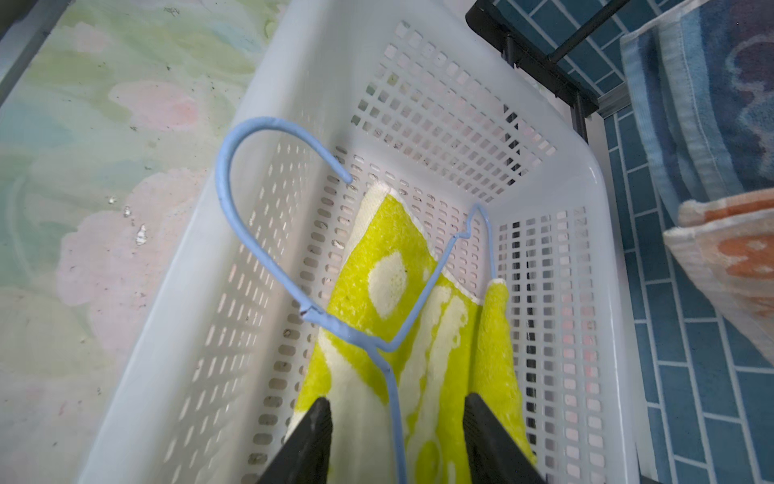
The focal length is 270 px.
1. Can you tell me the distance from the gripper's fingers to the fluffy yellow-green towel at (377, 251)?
100 mm
